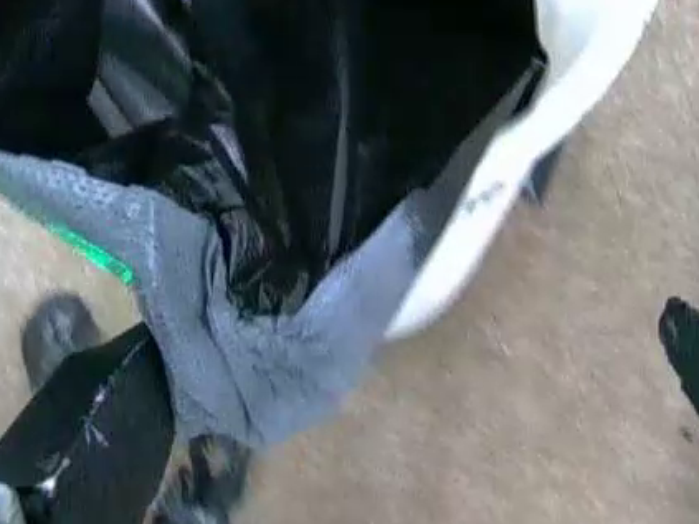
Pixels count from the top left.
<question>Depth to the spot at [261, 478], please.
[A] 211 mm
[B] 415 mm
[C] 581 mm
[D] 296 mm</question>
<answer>B</answer>
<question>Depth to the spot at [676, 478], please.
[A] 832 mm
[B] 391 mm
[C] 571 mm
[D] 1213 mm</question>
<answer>B</answer>
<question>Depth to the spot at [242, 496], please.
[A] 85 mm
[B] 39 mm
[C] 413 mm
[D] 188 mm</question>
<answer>C</answer>
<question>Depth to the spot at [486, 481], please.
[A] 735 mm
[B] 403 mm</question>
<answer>B</answer>
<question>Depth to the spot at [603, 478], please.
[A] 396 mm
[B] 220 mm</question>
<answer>A</answer>
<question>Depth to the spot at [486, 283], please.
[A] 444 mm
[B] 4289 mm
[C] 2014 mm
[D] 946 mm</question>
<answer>A</answer>
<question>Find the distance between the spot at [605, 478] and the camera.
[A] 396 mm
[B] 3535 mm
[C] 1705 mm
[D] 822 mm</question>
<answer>A</answer>
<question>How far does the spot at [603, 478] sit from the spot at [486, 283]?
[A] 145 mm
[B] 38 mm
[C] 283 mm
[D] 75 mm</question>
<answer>A</answer>
